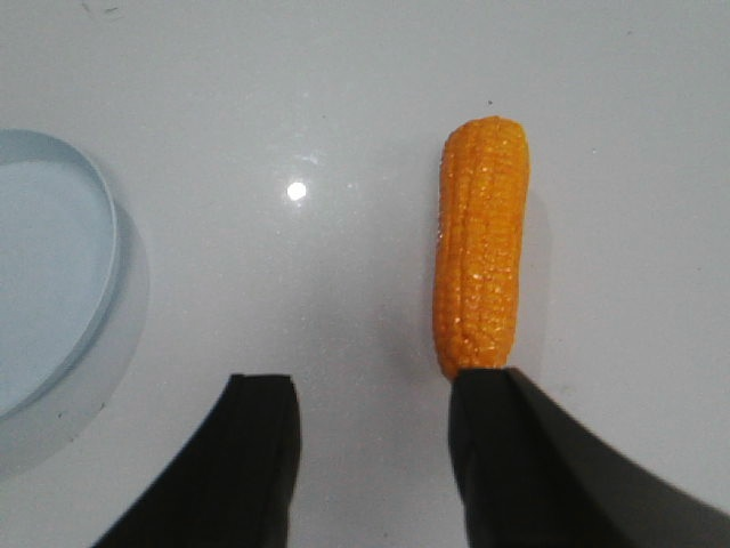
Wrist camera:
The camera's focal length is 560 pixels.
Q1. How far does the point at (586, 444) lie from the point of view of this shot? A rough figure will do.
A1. Estimated at 3 inches.

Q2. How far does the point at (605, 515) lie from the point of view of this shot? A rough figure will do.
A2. Estimated at 3 inches.

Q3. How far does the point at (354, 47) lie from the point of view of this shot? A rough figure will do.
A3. Estimated at 14 inches.

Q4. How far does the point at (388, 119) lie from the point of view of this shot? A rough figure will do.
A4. Estimated at 13 inches.

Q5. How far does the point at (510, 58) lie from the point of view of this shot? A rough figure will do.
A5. Estimated at 14 inches.

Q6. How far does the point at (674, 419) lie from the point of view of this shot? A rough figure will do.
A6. Estimated at 10 inches.

